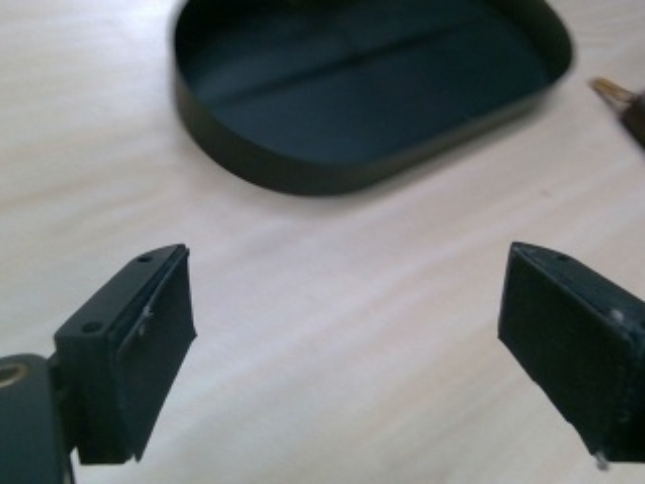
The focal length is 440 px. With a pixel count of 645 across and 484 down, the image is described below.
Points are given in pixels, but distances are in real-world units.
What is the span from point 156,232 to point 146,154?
0.149 feet

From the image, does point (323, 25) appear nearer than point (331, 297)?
No

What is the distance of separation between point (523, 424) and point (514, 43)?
0.952 ft

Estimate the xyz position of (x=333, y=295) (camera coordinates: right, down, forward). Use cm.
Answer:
(0.5, 2.5, 20.5)

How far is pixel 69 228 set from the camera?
7.32 inches

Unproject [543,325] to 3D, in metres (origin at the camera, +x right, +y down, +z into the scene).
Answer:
(0.042, 0.016, 0.086)

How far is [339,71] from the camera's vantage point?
0.280 m

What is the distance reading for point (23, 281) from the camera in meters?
0.171

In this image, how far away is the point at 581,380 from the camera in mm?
76

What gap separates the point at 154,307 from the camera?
0.076 meters

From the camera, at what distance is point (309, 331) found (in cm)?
19.4

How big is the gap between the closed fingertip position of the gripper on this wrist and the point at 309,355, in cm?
8.7

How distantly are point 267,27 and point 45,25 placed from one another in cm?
12.8

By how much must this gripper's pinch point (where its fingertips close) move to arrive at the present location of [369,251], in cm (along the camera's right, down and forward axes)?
(1.9, -0.3, 10.9)

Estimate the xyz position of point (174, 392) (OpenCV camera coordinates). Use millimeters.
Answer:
(-58, 58, 167)

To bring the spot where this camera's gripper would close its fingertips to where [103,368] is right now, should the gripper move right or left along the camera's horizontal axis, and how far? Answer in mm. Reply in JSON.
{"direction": "left", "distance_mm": 37}

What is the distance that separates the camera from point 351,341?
0.197 metres

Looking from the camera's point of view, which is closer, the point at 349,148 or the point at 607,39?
the point at 349,148

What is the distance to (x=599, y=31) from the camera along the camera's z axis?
40.5 centimetres

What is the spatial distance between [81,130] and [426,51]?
23.3 cm

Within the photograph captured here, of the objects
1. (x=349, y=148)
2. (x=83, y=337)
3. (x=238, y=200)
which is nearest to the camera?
(x=83, y=337)

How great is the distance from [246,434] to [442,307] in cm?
11.0

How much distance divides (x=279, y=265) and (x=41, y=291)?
3.92 inches

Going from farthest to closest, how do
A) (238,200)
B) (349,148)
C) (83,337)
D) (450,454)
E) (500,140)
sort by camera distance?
(500,140), (349,148), (238,200), (450,454), (83,337)

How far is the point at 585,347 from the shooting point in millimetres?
75

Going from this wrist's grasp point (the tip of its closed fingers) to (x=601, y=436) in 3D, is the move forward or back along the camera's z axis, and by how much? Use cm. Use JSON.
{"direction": "back", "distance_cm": 4.2}

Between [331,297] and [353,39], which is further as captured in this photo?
[353,39]
